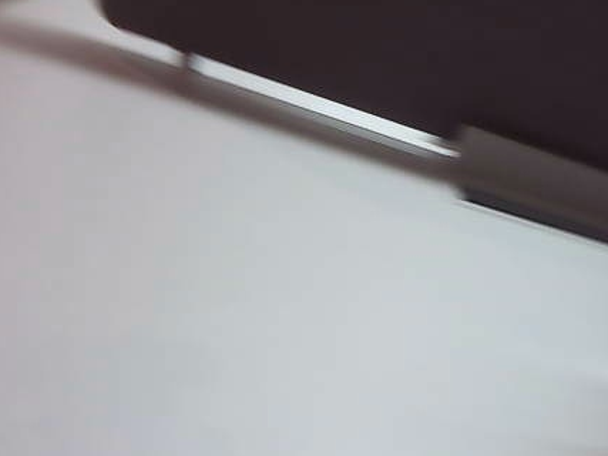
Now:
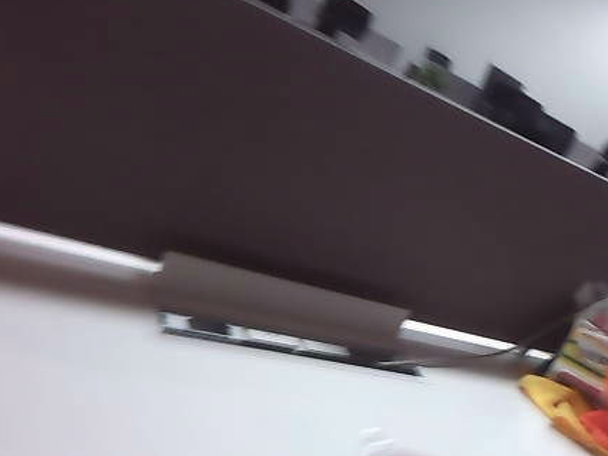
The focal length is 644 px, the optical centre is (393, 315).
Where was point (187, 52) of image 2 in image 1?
out of view
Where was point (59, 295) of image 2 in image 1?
[366, 158]
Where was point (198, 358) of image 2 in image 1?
[494, 226]
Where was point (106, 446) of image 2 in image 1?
[422, 273]
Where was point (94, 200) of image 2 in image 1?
[402, 66]
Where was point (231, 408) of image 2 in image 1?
[532, 270]
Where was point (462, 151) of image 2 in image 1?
out of view
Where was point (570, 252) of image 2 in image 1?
out of view
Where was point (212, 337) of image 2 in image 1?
[505, 212]
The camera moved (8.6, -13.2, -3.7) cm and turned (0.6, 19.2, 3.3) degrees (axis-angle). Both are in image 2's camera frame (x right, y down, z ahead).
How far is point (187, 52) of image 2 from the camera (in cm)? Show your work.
Match in image 1: out of view, so can't triangulate
Depth by eye ≈ 66.0 cm
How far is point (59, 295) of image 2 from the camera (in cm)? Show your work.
Match in image 1: (366, 158)
Lens distortion: small
Corrected for the turn = (366, 158) rotated by (-0.6, -19.2, -3.3) degrees = (129, 162)
Disparity in y = 162 − 295 = -133 px
Pixels from centre = 162 − 315 = -153 px
Depth = (focal length × move down − pixels from centre × move ahead) / disparity = (644 × (-13.2) − (-153) × (-3.7)) / (-133) = (-8500.8 − 566.1) / (-133) = -9066.9 / (-133) = 68.2 cm
